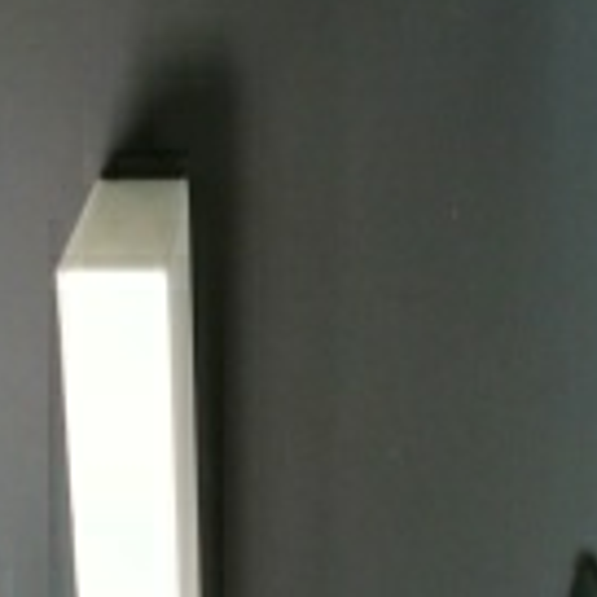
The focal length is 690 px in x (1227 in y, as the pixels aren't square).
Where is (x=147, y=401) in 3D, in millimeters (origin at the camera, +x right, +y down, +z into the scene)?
(-28, 11, 125)

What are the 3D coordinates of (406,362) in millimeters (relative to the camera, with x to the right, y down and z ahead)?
(24, 8, 160)

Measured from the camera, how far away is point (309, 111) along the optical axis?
0.479 feet

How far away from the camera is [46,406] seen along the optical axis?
159mm

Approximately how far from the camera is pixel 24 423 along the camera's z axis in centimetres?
16.0

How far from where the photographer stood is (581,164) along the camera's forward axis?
15.1 centimetres

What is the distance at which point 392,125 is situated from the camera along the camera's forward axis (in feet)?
0.484

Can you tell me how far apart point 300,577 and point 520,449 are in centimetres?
5.4

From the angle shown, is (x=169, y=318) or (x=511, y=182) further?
(x=511, y=182)

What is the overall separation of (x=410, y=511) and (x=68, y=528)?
0.083m

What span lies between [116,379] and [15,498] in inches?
2.25

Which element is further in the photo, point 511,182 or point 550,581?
point 550,581

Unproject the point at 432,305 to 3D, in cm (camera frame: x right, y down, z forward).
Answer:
(2.9, 0.1, 15.7)

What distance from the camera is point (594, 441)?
166 millimetres

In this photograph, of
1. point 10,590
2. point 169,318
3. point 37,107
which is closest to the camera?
point 169,318

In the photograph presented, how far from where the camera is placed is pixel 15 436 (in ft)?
0.528

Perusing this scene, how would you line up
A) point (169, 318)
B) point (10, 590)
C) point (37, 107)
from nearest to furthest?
point (169, 318)
point (37, 107)
point (10, 590)

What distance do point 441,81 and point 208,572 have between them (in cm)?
8.5

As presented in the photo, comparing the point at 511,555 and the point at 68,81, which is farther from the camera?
the point at 511,555

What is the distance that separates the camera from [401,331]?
0.518 feet

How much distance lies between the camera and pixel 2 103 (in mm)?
143

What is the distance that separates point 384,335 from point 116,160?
6.3cm

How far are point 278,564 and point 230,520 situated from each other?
0.53 inches
